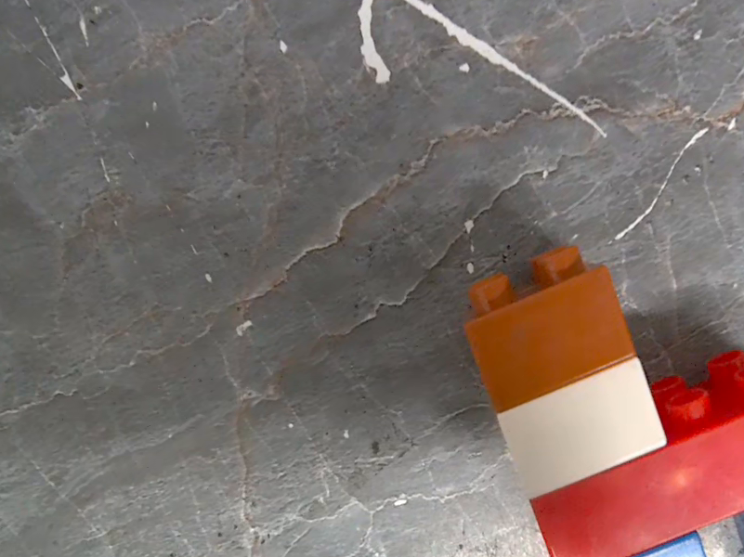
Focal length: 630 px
Let's figure out how wide the white brick at column 581, row 425 is.
1.8 centimetres
How long is the white brick at column 581, row 425 in reality?
3.1 centimetres
distance from camera to the brown brick at column 545, row 325?
12.7 centimetres
In the actual world, the white brick at column 581, row 425 is how far from the long red brick at column 686, row 479?
2.5 centimetres
